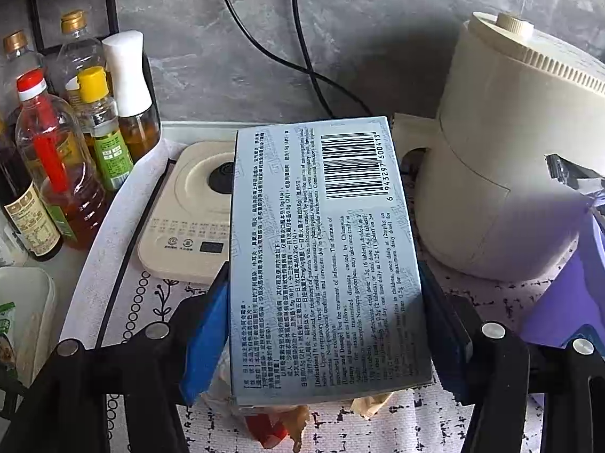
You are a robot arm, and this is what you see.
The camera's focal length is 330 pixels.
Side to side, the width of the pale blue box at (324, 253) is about 62 millimeters.
